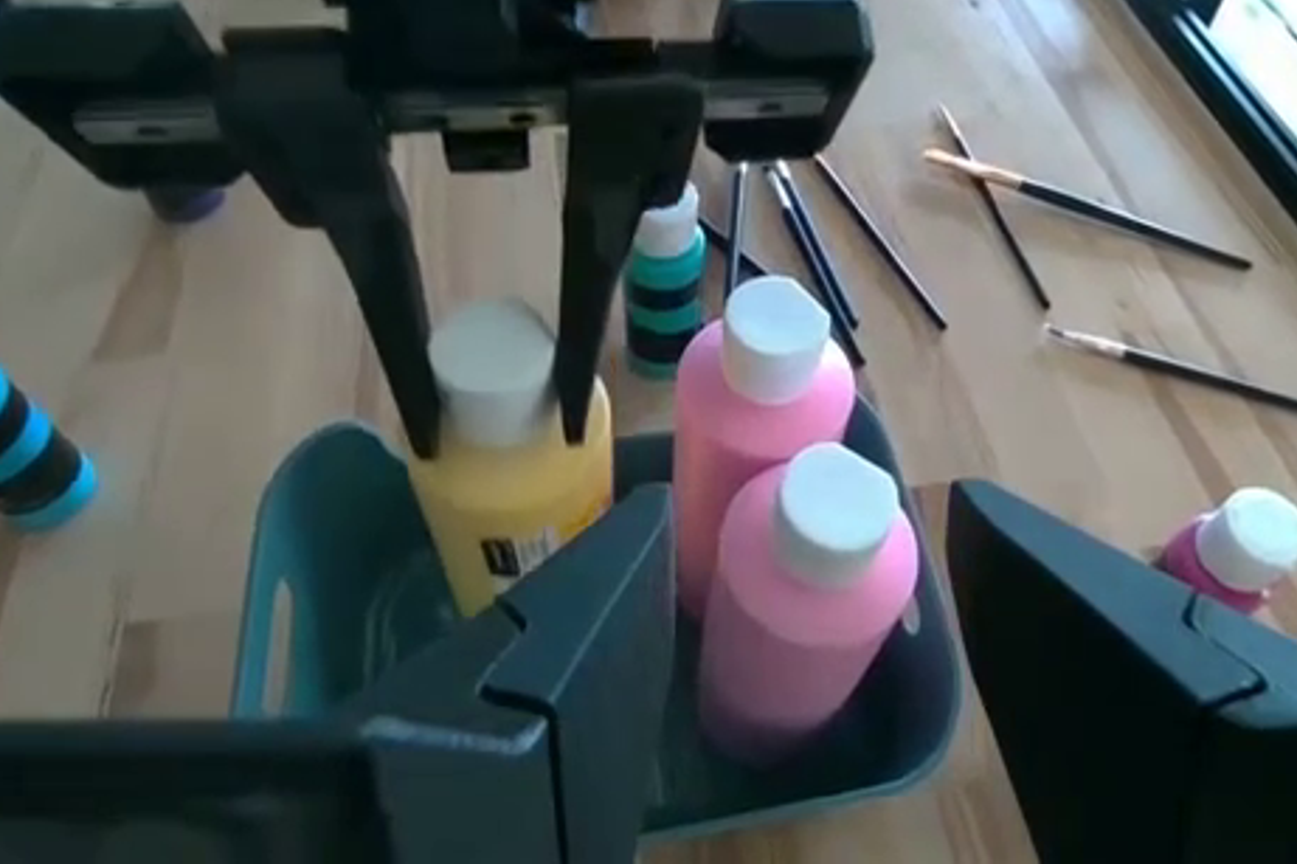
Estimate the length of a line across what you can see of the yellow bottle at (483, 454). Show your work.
Physical size: about 4.6 cm
Edge pixels: (414, 480), (607, 410)
Size in the image = sqrt((607 - 414)^2 + (480 - 410)^2) = 205 px
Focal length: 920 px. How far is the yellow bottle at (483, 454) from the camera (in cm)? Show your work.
Distance = focal length * physical size / size in the image = 920 * 4.6 / 205 = 20.6 cm
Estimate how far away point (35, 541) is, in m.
0.350
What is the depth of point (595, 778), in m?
0.067
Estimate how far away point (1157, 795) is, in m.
0.064
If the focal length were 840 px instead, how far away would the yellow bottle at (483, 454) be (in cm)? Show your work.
Distance = focal length * physical size / size in the image = 840 * 4.6 / 205 = 18.8 cm
